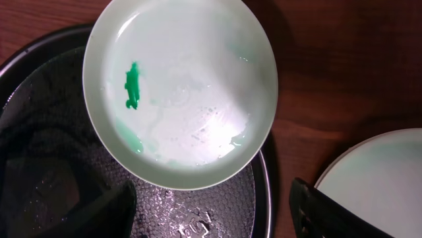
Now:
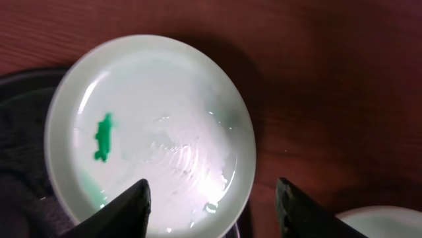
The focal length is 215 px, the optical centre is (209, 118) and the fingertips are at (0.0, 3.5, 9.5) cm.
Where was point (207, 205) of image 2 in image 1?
[233, 139]
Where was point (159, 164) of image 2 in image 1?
[186, 105]
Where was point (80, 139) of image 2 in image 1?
[111, 90]
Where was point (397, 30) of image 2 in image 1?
out of view
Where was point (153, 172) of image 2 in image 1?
[180, 113]
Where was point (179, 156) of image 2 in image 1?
[204, 96]
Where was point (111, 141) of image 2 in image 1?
[140, 89]
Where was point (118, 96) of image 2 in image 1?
[142, 44]
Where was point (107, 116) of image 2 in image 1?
[134, 65]
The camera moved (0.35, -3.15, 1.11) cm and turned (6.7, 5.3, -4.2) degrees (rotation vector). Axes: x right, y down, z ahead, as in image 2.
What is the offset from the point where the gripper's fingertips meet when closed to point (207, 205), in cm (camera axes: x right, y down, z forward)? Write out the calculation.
Match in image 1: (233, 139)
Lens distortion: small
With the camera's turn undone = (233, 139) rotated by (-6.7, -5.3, 4.2) degrees = (211, 166)
Shift in y = 166 − 205 = -39 px
Pixels from centre = 166 − 118 = 48 px
Depth = (focal length × move down − pixels from centre × move ahead) / shift = (215 × (-3.15) − 48 × 1.11) / (-39) = (-677.25 − 53.28) / (-39) = -730.53 / (-39) = 18.7 cm
Right of the camera = (x − centre x) × depth / focal length = (207 − 209) × 18.7 / 215 = -0.2 cm
Down from the camera = (y − centre y) × depth / focal length = (205 − 118) × 18.7 / 215 = 7.6 cm
From the fingertips = (right, down, depth) − fingertips = (-0.2, 7.6, 18.7) − (0.0, 3.5, 9.5) = (-0.2, 4.1, 9.2) cm
Between the fingers? no
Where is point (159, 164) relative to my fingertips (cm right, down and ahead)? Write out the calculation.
Match in image 1: (186, 105)
Lens distortion: small
With the camera's turn undone = (186, 105) rotated by (-6.7, -5.3, 4.2) degrees = (166, 128)
Shift in y = 128 − 164 = -36 px
Pixels from centre = 128 − 118 = 10 px
Depth = (focal length × move down − pixels from centre × move ahead) / shift = (215 × (-3.15) − 10 × 1.11) / (-36) = (-677.25 − 11.1) / (-36) = -688.35 / (-36) = 19.1 cm
Right of the camera = (x − centre x) × depth / focal length = (159 − 209) × 19.1 / 215 = -4.4 cm
Down from the camera = (y − centre y) × depth / focal length = (164 − 118) × 19.1 / 215 = 4.1 cm
From the fingertips = (right, down, depth) − fingertips = (-4.4, 4.1, 19.1) − (0.0, 3.5, 9.5) = (-4.4, 0.6, 9.6) cm
Between the fingers? no
